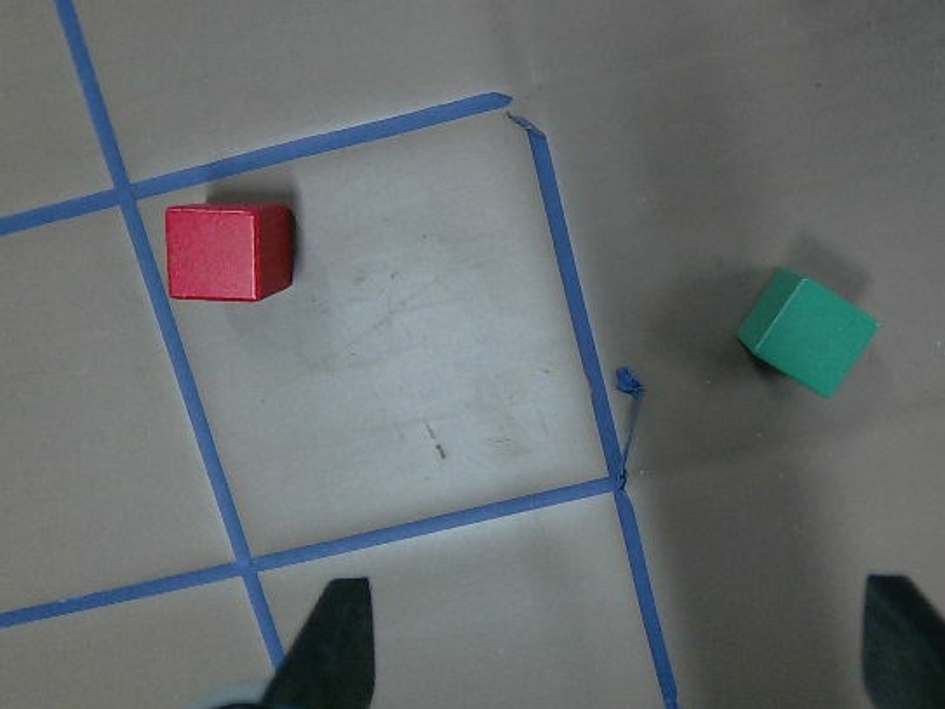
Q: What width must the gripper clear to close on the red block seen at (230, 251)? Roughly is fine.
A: 7 centimetres.
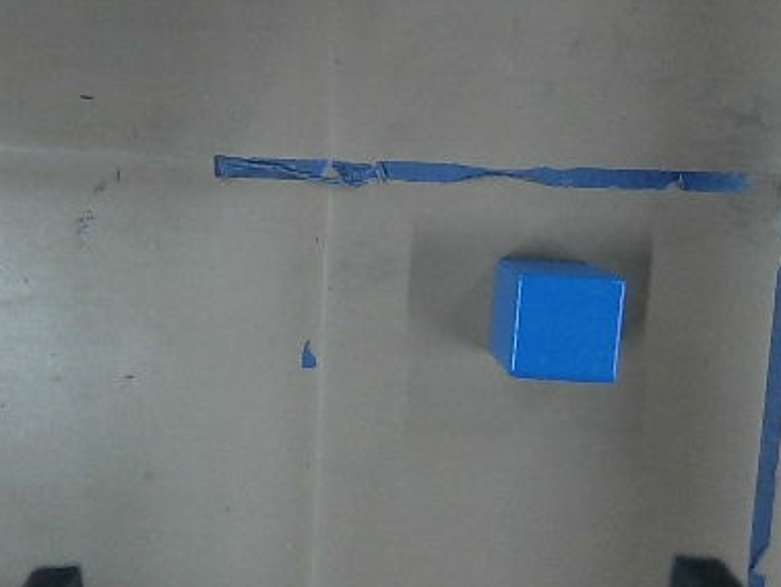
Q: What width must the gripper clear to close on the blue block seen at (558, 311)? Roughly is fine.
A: 6 centimetres.
